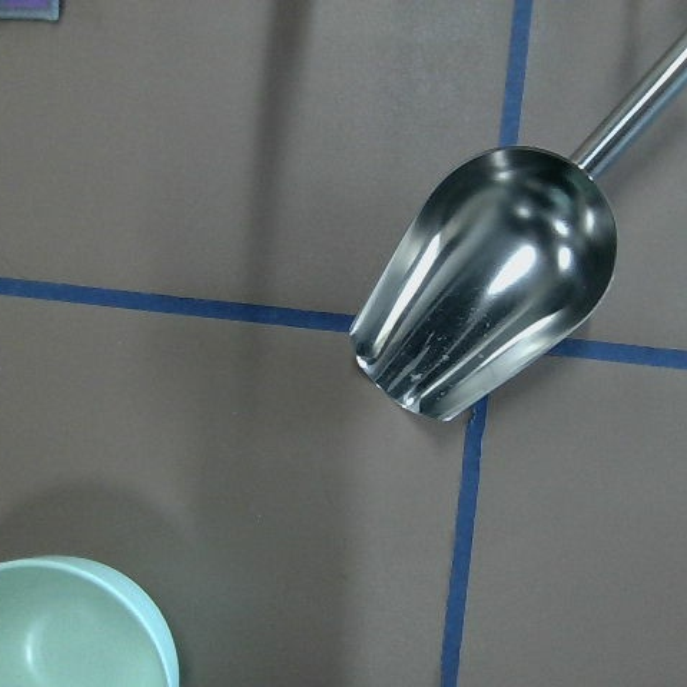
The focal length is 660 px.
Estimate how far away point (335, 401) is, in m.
0.366
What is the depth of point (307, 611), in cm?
36.5
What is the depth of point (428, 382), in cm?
34.9
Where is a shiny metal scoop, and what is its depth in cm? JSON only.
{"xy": [503, 264], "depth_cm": 33.6}
